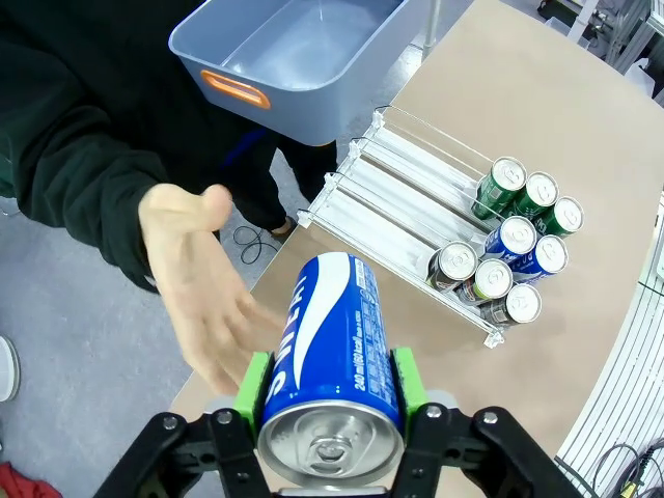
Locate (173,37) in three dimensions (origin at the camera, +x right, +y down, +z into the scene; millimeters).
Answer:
(-179, -239, 345)

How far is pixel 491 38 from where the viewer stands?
0.69 m

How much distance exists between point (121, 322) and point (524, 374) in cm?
163.7

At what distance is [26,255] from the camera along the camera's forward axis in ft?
5.45

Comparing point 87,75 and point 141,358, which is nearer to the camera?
point 87,75

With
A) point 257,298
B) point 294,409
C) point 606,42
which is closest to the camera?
point 294,409

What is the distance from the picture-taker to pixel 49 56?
0.949ft

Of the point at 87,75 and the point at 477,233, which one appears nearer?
the point at 87,75

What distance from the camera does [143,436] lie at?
0.09 metres

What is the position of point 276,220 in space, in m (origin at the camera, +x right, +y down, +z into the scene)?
(-0.183, -0.099, 1.189)

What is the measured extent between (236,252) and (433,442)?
60.91 inches

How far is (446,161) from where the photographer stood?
629 millimetres

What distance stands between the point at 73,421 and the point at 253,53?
1888 millimetres

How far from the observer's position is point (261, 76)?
43.6 centimetres

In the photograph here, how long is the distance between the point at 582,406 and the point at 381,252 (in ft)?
1.49

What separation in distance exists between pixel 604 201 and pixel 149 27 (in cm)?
80.6

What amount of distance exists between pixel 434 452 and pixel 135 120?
1.600 ft

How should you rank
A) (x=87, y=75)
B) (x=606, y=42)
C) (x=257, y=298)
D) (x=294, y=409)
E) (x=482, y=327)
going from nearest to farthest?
(x=294, y=409) → (x=87, y=75) → (x=482, y=327) → (x=257, y=298) → (x=606, y=42)

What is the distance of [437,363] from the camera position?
0.55m

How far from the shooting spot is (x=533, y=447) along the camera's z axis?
0.08 metres

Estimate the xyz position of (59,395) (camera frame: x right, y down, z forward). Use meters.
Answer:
(-1.395, 0.737, 1.434)

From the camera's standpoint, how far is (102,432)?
1.38 m

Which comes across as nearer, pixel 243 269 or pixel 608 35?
pixel 243 269
